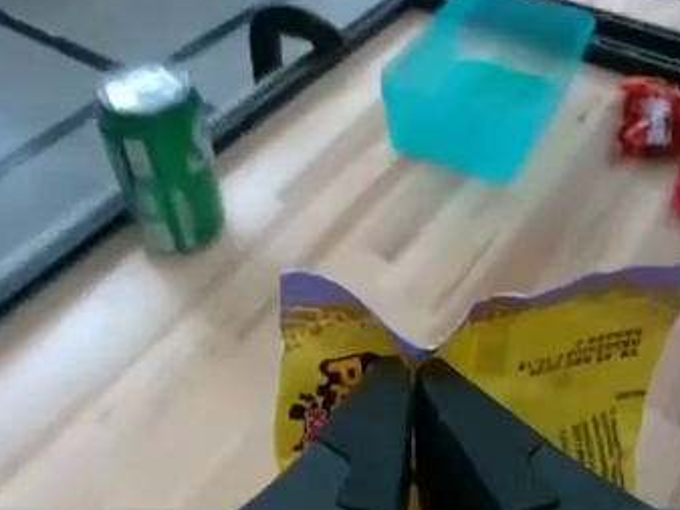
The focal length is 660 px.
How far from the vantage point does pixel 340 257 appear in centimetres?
46.8

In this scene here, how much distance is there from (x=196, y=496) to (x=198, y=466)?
1.8 cm

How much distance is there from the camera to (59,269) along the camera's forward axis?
458 mm

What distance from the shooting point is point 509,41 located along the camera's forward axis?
0.63 m

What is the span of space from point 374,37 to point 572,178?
0.887 ft

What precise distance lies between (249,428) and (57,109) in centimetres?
205.6

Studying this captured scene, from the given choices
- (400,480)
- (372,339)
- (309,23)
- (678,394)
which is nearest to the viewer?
(400,480)

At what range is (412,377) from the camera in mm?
96

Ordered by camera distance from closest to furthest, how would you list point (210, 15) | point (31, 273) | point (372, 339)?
point (372, 339)
point (31, 273)
point (210, 15)

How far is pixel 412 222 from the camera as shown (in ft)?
1.61

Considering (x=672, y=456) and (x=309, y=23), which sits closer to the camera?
(x=672, y=456)

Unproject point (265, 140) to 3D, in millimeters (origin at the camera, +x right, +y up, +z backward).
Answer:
(-63, 98, -564)

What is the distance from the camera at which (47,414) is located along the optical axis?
1.262 feet

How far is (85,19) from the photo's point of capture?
259.8cm

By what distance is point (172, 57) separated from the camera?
239.2 centimetres

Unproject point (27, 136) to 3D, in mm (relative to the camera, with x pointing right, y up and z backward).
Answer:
(-965, 367, -2047)

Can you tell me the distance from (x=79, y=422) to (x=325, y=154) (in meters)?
0.28

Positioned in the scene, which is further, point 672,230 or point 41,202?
point 41,202

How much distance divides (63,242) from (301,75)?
269 millimetres

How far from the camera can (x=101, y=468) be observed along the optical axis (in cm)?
36.1

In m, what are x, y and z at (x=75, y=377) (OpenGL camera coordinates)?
(-0.162, -0.076, -0.402)

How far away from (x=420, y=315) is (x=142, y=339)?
7.13 inches
